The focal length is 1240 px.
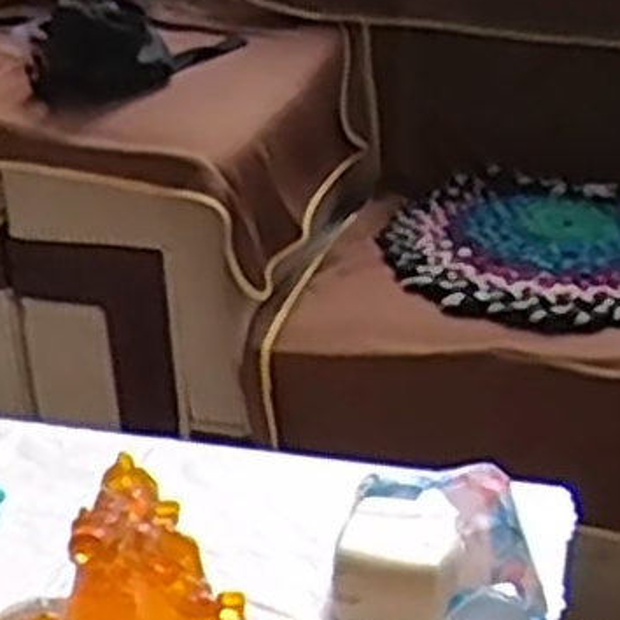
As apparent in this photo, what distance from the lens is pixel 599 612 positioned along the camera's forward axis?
1349 mm

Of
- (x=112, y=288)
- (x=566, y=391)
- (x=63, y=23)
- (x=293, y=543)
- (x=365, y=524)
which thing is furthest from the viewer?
(x=63, y=23)

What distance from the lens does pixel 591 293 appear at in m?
1.34

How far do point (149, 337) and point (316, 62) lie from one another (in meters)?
0.44

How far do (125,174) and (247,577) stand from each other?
0.63m

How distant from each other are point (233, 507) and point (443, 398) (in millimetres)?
537

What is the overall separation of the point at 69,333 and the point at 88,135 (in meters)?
0.23

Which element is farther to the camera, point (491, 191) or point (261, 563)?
point (491, 191)

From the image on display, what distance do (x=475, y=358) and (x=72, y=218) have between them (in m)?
0.45

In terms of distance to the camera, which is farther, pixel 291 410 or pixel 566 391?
pixel 291 410

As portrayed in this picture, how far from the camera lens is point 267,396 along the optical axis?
4.522ft

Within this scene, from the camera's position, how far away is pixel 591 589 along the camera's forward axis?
133.3cm

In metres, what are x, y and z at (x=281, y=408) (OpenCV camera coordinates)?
(-0.032, 0.111, 1.386)

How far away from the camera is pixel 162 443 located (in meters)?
0.88

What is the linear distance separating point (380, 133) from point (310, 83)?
21.3cm

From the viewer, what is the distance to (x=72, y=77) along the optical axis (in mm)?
1568

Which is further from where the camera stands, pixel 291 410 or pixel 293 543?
pixel 291 410

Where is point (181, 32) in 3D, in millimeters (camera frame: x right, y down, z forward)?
(-173, -377, 1725)

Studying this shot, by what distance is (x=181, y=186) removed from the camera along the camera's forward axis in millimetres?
1277

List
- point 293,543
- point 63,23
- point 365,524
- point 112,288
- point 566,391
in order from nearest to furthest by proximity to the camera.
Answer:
1. point 365,524
2. point 293,543
3. point 566,391
4. point 112,288
5. point 63,23

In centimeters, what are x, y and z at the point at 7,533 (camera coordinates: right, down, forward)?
(-19.3, 14.4, 81.3)

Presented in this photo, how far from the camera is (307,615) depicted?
0.71 m

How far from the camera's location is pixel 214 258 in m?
1.29
